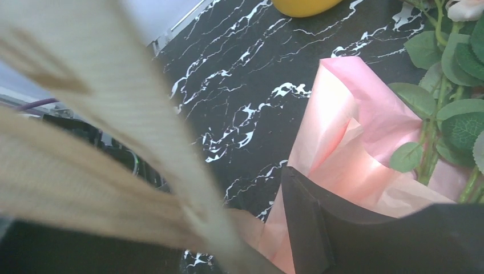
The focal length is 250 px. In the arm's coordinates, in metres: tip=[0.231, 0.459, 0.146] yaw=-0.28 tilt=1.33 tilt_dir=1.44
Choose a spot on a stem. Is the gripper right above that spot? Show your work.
Stem: at (469, 188)
Spot straight below the gripper: (305, 201)
Error right in the image ≈ 0.120 m
Error up in the image ≈ -0.009 m (measured in the arm's xy plane; from this camera angle, the point appears above the landing spot)
Image right, in the arm's axes = (cos(yaw), sin(yaw)) = (cos(-0.28), sin(-0.28)) = (0.961, -0.276)
Image up, in the arm's axes = (-sin(yaw), cos(yaw)) = (0.276, 0.961)
Move = error right × image right + error up × image up = 0.120 × (0.961, -0.276) + (-0.009) × (0.276, 0.961) = (0.113, -0.042) m
Goal = tip + move = (0.231, 0.459) + (0.113, -0.042) = (0.344, 0.417) m
Length of the move = √(0.113² + (-0.042)²) = 0.121 m
Lined up (within 0.02 m)? 0.121 ≥ 0.02, so no
